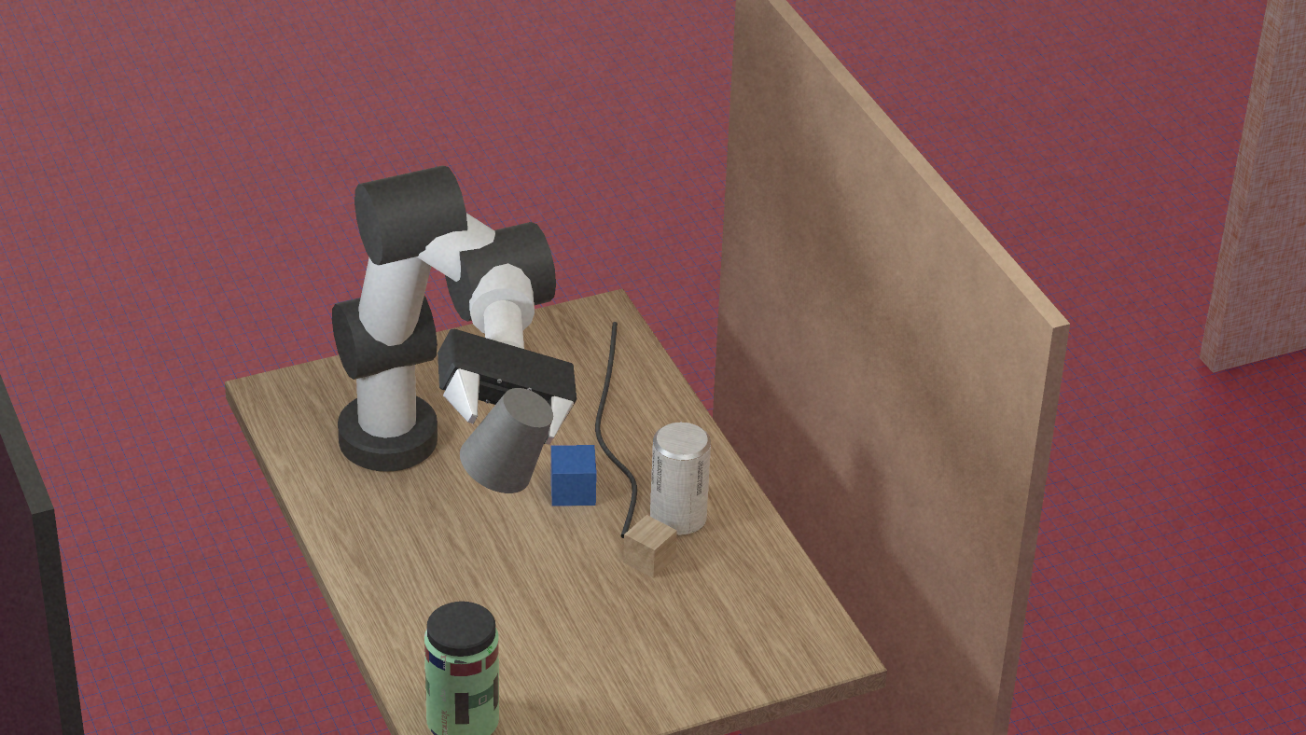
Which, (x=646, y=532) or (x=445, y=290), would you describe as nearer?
(x=646, y=532)

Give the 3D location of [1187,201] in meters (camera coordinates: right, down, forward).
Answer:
(0.966, -0.301, 5.142)

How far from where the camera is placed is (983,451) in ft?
10.20

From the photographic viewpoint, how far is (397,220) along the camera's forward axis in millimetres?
3030

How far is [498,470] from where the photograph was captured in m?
2.90

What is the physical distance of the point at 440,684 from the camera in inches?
116.61

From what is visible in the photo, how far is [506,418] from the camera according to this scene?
287.2 cm

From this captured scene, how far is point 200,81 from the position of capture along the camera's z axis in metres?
5.35

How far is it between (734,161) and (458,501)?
1.953ft

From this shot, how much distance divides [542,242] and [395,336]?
0.25 m

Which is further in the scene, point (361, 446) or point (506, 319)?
point (361, 446)

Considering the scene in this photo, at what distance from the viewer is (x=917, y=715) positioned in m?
3.45

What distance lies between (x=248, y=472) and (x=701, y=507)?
1.39m

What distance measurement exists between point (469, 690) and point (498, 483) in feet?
0.75

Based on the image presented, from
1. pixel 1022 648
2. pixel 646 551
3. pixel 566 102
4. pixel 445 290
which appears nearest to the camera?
pixel 646 551

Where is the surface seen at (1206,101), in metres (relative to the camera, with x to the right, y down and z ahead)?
(1.051, -0.506, 5.404)

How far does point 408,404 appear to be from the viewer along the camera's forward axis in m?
3.34
